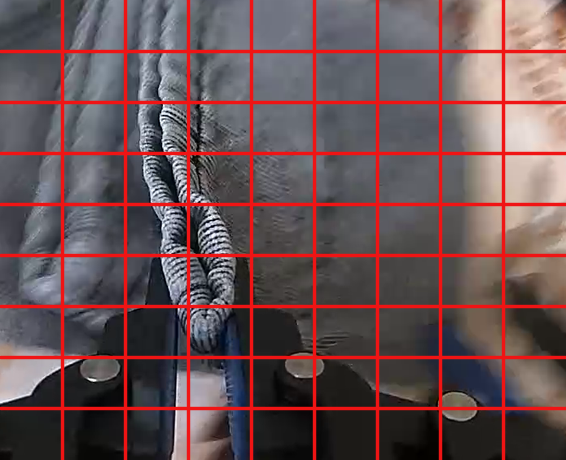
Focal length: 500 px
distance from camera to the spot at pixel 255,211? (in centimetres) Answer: 15.8 cm
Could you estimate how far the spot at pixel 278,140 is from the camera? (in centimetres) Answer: 17.1 cm
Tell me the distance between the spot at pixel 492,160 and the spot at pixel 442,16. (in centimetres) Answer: 11.1 cm
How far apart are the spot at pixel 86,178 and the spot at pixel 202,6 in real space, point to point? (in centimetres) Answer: 8.3 cm
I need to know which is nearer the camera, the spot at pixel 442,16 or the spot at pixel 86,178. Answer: The spot at pixel 86,178
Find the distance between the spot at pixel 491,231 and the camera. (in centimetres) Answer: 27.6 cm
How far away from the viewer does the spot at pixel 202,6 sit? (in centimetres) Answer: 16.8 cm
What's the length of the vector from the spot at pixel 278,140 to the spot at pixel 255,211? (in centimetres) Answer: 2.9 cm
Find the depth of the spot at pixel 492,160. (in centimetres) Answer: 29.9 cm
